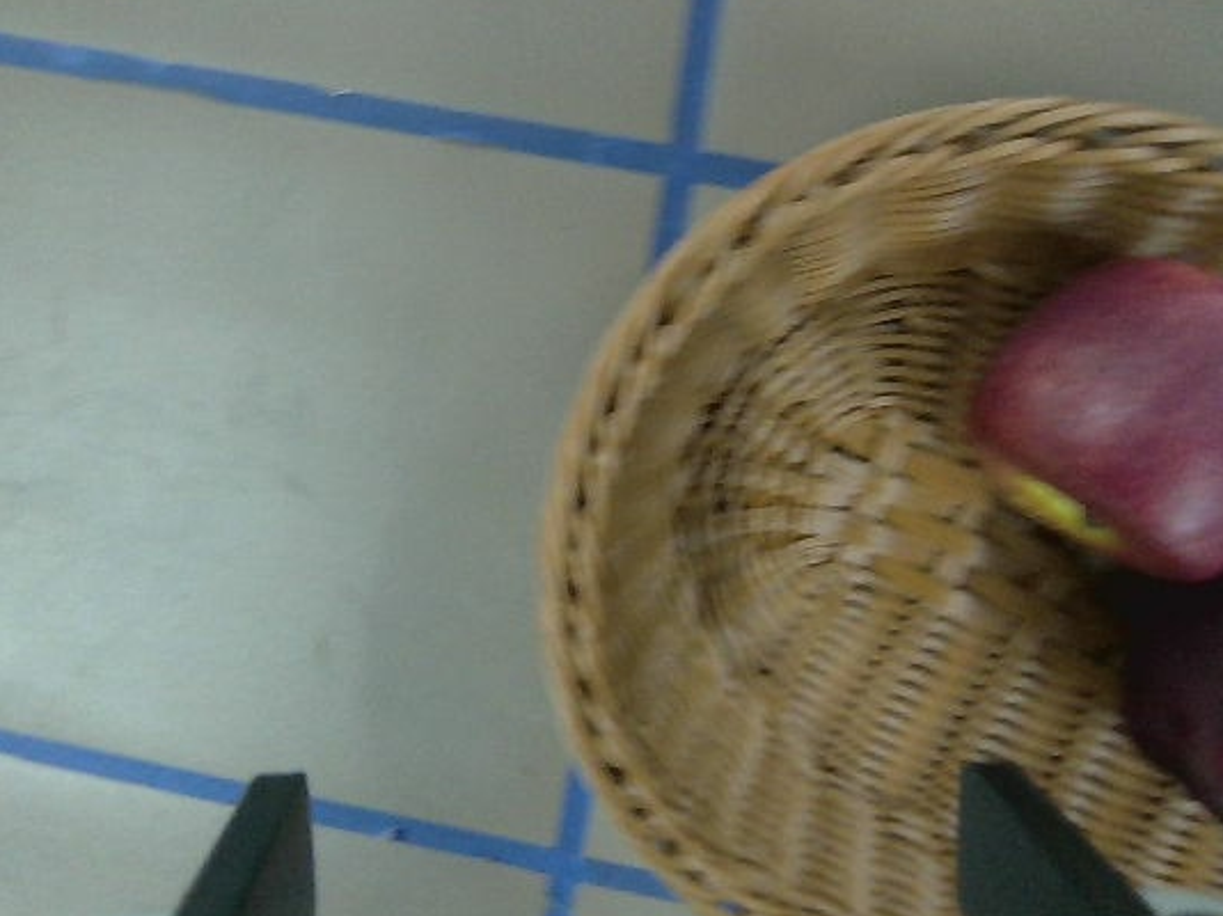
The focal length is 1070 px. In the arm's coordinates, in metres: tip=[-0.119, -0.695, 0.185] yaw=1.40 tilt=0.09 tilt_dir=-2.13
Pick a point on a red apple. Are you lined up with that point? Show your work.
Red apple: pixel (1123, 422)
Where the gripper would land: (637, 566)
Gap right in the picture ≈ 0.117 m
Gap up in the picture ≈ 0.046 m
Picture right, in the arm's axes = (cos(yaw), sin(yaw)) = (cos(1.40), sin(1.40)) = (0.170, 0.985)
Picture up, in the arm's axes = (-sin(yaw), cos(yaw)) = (-0.985, 0.170)
Move = gap right × picture right + gap up × picture up = 0.117 × (0.170, 0.985) + 0.046 × (-0.985, 0.170) = (-0.025, 0.123) m
Target = tip + move = (-0.119, -0.695) + (-0.025, 0.123) = (-0.144, -0.572) m
Distance to move = √((-0.025)² + 0.123²) = 0.126 m
Lined up (within 0.02 m)? 0.126 ≥ 0.02, so no
